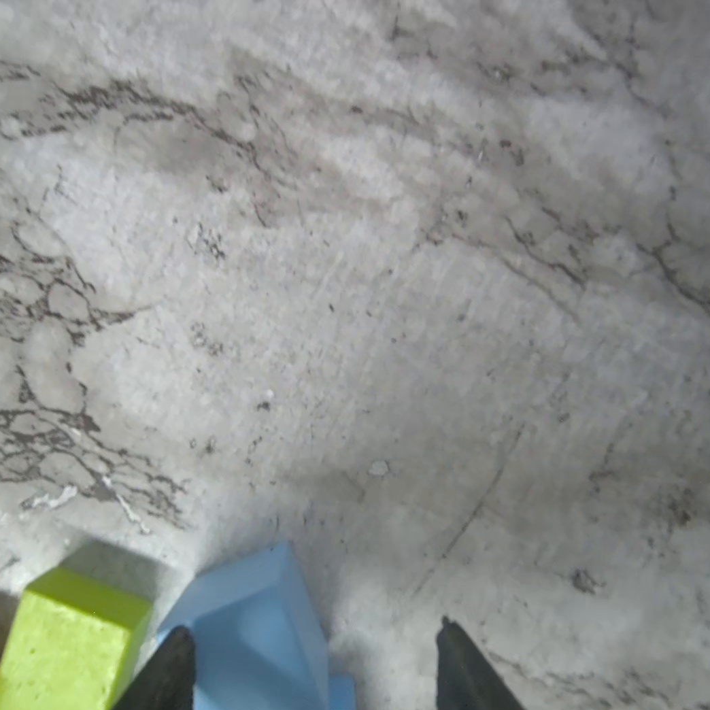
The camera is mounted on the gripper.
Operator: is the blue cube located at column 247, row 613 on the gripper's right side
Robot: No
